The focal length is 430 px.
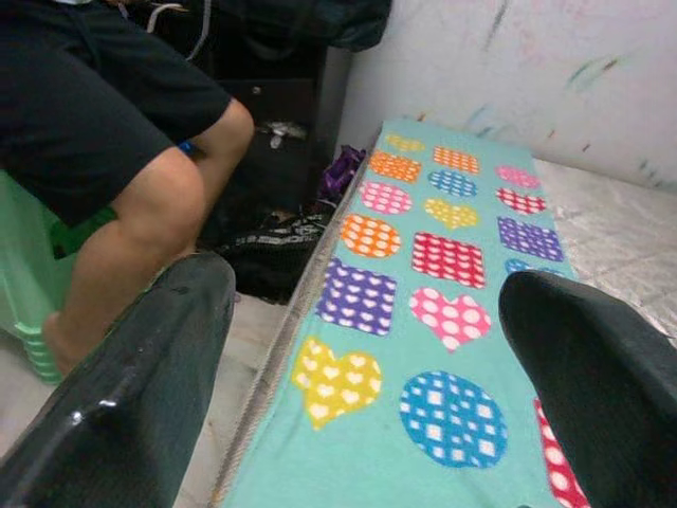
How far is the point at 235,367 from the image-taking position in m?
0.960

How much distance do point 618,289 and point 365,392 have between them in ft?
1.884

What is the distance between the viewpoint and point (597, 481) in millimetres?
69

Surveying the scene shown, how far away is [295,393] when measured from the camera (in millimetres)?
475

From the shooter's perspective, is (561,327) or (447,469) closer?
(561,327)

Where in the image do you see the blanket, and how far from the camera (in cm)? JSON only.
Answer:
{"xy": [444, 349], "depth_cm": 57.9}

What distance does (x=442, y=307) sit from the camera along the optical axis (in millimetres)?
650

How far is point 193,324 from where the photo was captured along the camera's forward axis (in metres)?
0.073

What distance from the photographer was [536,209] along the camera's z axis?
3.300ft

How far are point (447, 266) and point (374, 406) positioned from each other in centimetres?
33.5

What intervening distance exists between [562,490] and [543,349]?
18.06 inches

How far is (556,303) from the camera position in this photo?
81mm

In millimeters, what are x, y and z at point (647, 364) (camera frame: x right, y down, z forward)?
(43, 16, 61)

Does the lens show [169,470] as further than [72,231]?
No

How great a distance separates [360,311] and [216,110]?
0.516 meters

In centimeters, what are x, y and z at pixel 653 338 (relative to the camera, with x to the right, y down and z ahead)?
(4.7, 1.3, 6.5)

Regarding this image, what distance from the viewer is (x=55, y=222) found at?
0.743 metres

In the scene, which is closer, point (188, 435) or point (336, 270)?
point (188, 435)
